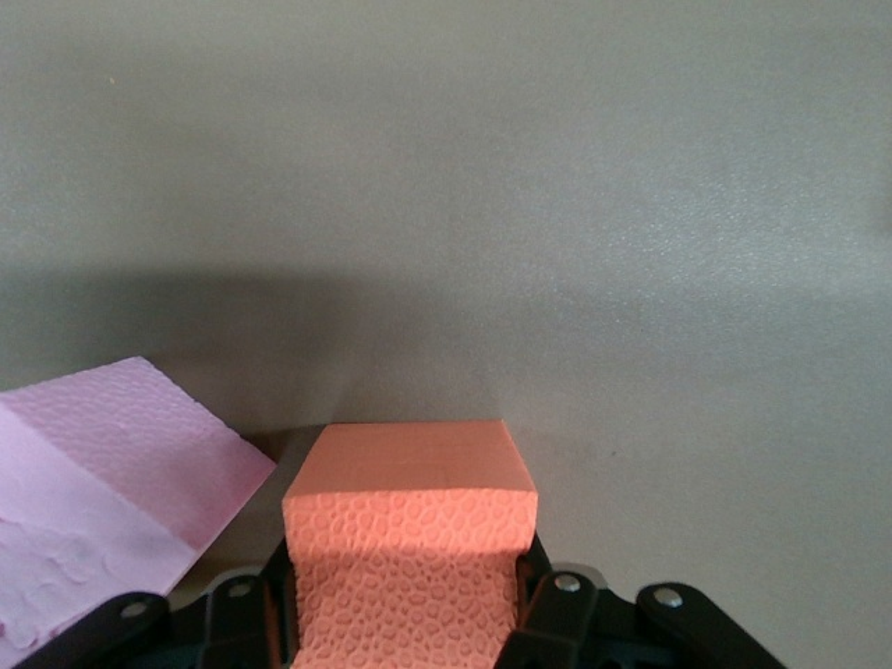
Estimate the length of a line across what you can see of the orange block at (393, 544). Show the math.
Actual size ≈ 5.6 cm
Endpoints: (289, 544), (528, 544)
Size in pixels = 528 − 289 = 239 px
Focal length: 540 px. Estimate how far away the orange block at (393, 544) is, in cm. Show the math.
Depth = focal length × actual size ÷ size in pixels = 540 × 5.6 ÷ 239 = 12.7 cm
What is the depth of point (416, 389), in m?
0.183
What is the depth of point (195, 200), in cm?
17.6
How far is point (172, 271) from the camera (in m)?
0.179
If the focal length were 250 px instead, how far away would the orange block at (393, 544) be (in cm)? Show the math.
Depth = focal length × actual size ÷ size in pixels = 250 × 5.6 ÷ 239 = 5.9 cm
